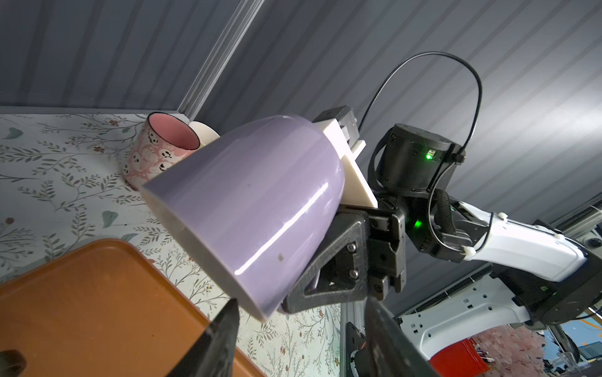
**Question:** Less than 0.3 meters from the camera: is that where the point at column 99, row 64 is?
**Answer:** no

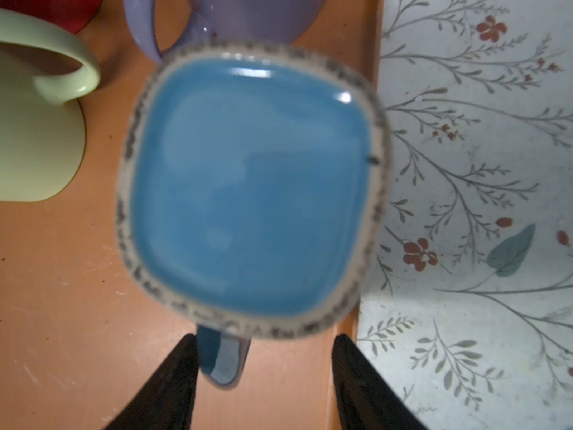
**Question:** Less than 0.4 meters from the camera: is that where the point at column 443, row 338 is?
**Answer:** yes

